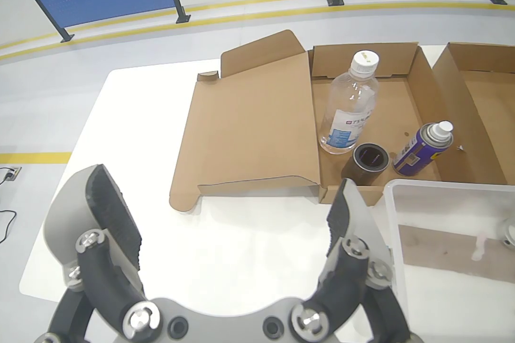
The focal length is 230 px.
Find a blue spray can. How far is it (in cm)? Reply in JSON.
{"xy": [422, 149], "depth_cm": 31.4}
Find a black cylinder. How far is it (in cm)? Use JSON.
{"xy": [370, 161], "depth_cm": 34.3}
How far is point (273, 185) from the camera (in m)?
0.337
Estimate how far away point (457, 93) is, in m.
0.384
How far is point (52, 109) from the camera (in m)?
1.927
